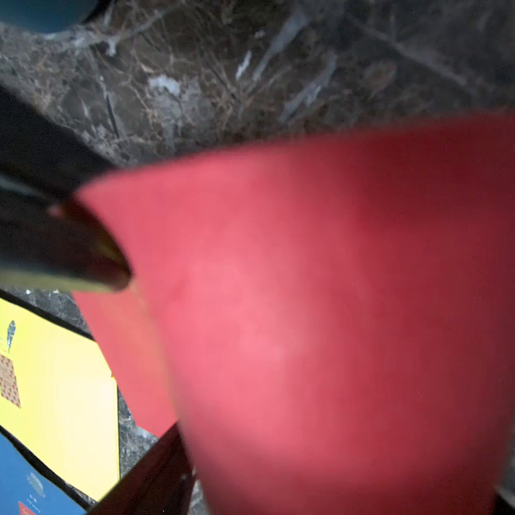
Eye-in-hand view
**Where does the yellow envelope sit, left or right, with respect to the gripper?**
To reach the yellow envelope, the hand has to go left.

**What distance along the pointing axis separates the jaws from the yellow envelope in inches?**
To be level with the yellow envelope, the gripper must still advance 3.0 inches.

